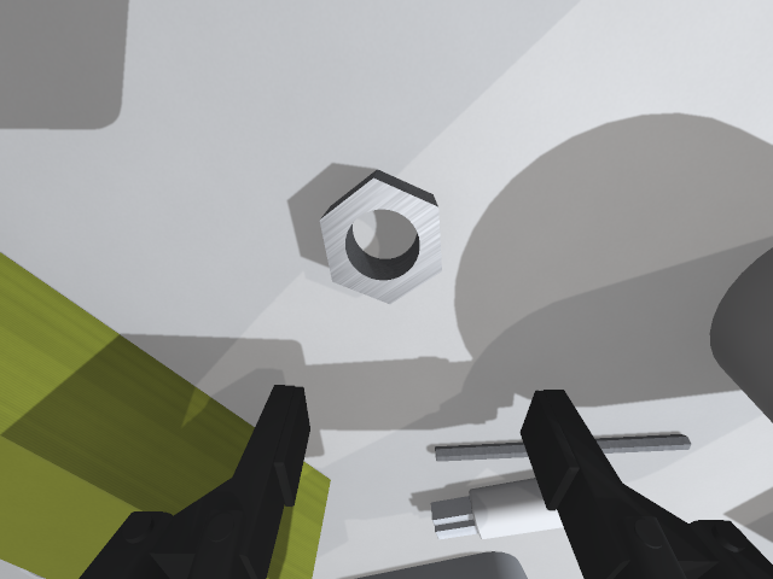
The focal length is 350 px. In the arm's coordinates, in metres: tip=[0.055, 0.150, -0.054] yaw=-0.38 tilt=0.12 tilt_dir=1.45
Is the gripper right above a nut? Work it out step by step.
Nut: at (373, 269)
Going straight down, the gripper lands at: (415, 380)
Error right in the image ≈ -0.013 m
Error up in the image ≈ 0.041 m
Image right, in the arm's axes = (cos(yaw), sin(yaw)) = (cos(-0.38), sin(-0.38)) = (0.929, -0.371)
Image up, in the arm's axes = (-sin(yaw), cos(yaw)) = (0.371, 0.929)
Move = error right · image right + error up · image up = -0.013 · (0.929, -0.371) + 0.041 · (0.371, 0.929) = (0.003, 0.043) m
Target = tip + move = (0.055, 0.150) + (0.003, 0.043) = (0.058, 0.193) m
Length of the move = √(0.003² + 0.043²) = 0.043 m
Lined up (within 0.02 m)? 0.043 ≥ 0.02, so no
